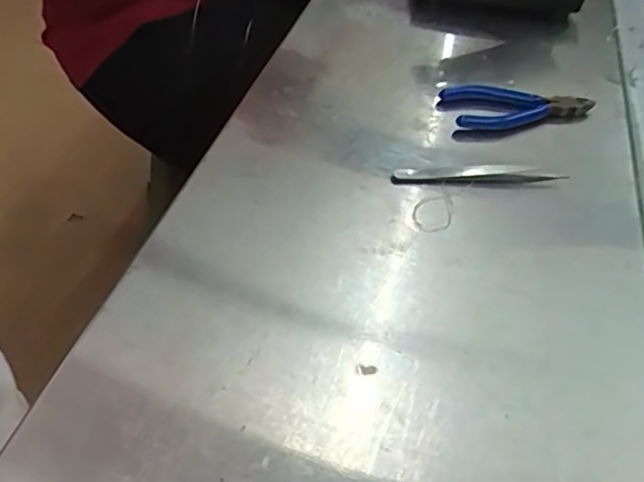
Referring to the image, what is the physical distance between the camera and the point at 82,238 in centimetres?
141.0

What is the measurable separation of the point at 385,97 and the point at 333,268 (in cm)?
19.4

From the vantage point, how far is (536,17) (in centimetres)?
63.3

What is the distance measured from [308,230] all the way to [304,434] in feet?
0.451

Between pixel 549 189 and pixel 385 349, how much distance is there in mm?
200

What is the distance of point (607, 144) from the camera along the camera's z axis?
1.580ft

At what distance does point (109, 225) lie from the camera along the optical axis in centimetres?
138.8

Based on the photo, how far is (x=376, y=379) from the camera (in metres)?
0.320

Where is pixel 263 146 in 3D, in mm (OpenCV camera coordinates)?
(-41, -66, 435)

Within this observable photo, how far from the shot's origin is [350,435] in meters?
0.296

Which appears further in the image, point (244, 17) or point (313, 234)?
point (244, 17)

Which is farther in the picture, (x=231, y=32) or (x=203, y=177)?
(x=231, y=32)

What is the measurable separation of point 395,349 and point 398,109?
0.228 metres

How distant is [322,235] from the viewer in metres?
0.388

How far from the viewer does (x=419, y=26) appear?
621 mm

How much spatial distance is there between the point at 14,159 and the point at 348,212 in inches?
52.65

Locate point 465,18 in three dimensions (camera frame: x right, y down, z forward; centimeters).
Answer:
(14.8, -22.9, 64.3)

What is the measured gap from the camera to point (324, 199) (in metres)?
0.409

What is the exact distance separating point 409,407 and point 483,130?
25.6cm

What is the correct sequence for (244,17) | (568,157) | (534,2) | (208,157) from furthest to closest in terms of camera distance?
(244,17) → (534,2) → (568,157) → (208,157)

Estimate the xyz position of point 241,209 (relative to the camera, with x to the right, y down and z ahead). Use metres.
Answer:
(-0.052, -0.021, 0.403)

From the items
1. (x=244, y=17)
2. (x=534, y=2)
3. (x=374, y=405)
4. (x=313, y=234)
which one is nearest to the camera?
(x=374, y=405)

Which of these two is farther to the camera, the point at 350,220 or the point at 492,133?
the point at 492,133
